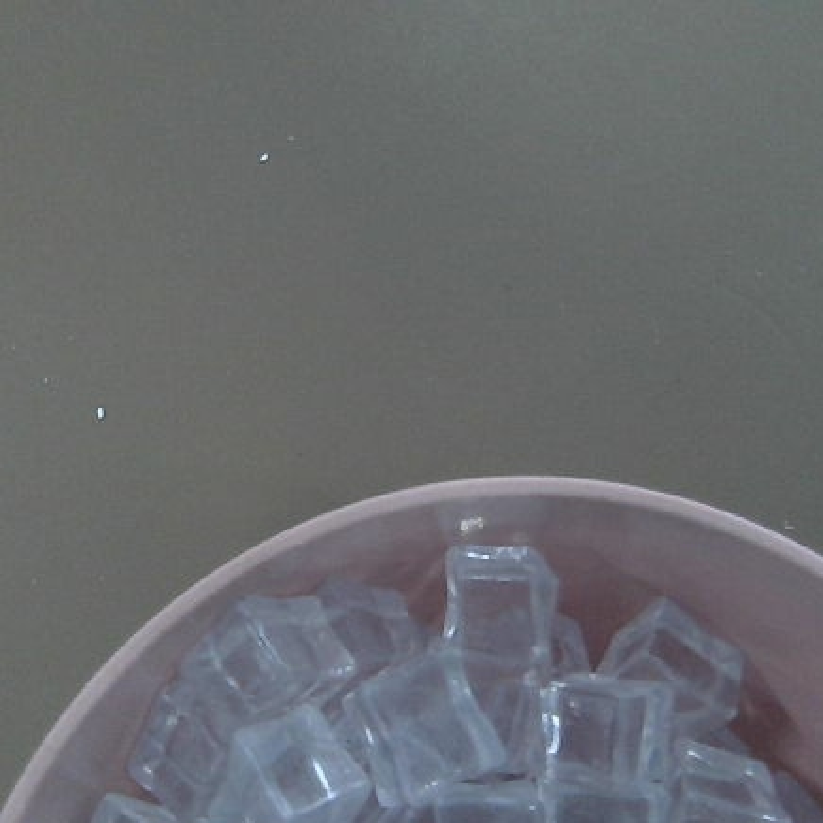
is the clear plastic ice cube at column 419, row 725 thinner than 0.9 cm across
No
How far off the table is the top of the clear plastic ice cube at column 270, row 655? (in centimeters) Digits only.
8.0
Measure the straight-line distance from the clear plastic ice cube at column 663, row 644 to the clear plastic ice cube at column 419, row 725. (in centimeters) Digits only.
5.7
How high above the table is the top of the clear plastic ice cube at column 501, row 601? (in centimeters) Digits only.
7.2
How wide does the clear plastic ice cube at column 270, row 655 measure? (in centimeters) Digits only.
2.5
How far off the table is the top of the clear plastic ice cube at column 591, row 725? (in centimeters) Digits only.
6.7
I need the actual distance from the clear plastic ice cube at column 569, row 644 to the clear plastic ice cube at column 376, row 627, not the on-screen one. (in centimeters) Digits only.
4.3
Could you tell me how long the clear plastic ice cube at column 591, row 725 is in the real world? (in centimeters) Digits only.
2.9
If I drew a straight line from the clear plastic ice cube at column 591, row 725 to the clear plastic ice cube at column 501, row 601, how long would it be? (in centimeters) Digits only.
3.2
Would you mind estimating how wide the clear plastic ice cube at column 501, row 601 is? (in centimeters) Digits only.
2.2
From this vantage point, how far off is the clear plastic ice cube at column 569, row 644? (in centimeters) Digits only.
19.3
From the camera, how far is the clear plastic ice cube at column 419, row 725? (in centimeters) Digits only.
17.2
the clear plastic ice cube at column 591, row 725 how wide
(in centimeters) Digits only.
2.0
